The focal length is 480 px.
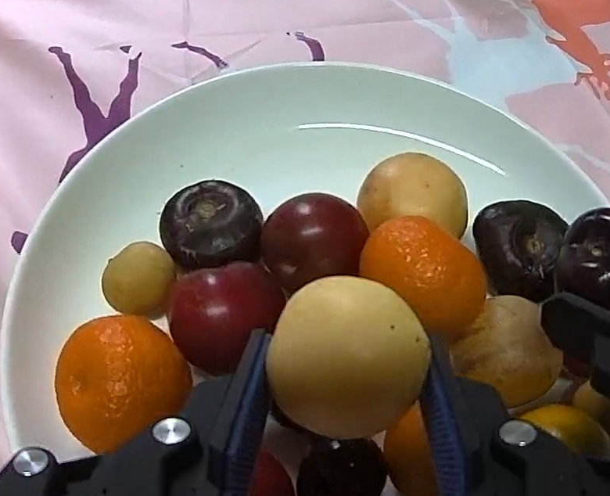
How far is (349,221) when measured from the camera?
0.167 meters

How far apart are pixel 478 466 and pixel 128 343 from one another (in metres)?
0.101

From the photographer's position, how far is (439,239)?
0.490ft

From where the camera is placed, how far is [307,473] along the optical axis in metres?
0.131

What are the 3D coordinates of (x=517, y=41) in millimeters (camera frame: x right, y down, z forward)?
(150, -146, 296)

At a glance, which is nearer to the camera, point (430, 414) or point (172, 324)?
point (430, 414)

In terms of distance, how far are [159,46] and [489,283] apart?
9.39 inches

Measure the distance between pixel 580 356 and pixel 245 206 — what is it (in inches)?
5.08

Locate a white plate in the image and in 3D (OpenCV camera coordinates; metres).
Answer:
(263, 130), at (-0.020, -0.055, 0.219)

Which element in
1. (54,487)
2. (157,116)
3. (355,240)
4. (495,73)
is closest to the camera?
(54,487)

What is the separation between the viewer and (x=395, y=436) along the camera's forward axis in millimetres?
137

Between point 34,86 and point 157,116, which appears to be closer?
point 157,116

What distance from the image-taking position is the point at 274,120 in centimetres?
22.0

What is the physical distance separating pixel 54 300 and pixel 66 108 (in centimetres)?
13.6

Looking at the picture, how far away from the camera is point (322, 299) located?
10.5cm

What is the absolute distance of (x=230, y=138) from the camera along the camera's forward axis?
215 mm

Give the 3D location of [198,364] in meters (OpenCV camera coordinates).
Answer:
(-0.035, 0.038, 0.151)

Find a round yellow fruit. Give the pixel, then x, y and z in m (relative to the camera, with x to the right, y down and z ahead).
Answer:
[348,356], at (0.009, 0.022, 0.097)

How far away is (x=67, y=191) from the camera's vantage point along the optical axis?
0.574 feet
